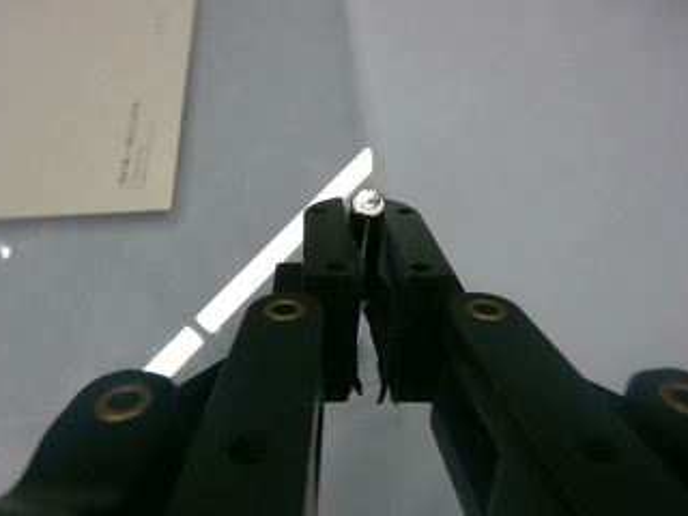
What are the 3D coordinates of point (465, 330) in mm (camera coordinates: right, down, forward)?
(19, 11, 72)

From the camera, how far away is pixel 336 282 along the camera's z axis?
3.28 inches

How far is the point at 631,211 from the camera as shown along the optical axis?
171mm

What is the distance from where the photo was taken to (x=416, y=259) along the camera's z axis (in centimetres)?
8.7

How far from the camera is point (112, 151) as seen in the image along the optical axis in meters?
0.171

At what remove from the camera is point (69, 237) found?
153 mm

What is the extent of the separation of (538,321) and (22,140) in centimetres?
19.6

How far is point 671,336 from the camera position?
0.149 m

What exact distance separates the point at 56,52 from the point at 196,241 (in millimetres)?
119

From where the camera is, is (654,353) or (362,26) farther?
(362,26)

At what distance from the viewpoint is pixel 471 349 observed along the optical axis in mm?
68

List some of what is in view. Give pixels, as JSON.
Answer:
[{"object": "near-corner pin", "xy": [366, 201]}]

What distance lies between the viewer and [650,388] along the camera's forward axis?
0.064m

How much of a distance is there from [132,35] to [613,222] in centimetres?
21.2

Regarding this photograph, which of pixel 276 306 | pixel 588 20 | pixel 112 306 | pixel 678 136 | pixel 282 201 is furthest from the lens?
pixel 588 20

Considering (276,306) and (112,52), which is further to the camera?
(112,52)

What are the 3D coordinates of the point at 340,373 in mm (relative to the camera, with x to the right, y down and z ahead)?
(-1, 21, 87)

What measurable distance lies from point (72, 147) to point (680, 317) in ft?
0.721
